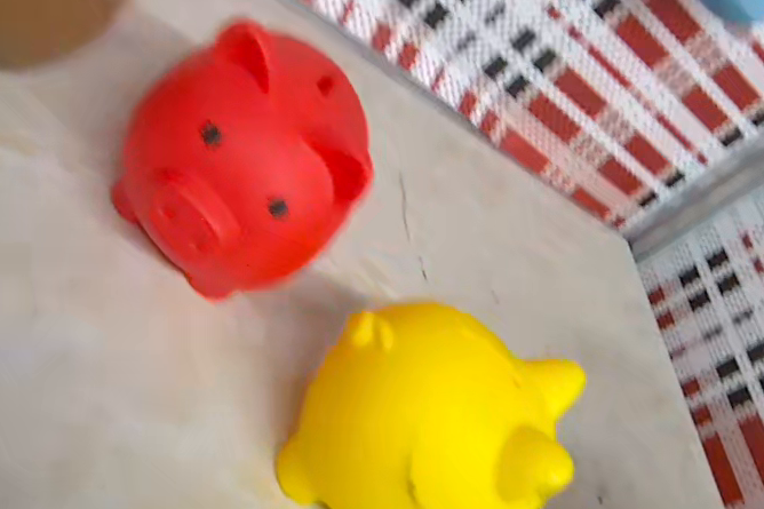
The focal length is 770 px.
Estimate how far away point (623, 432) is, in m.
0.616
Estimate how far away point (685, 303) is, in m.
0.852
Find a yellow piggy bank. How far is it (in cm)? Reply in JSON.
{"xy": [426, 450], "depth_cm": 30.4}
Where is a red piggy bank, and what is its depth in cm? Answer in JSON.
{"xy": [243, 177], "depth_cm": 30.4}
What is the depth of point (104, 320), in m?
0.326
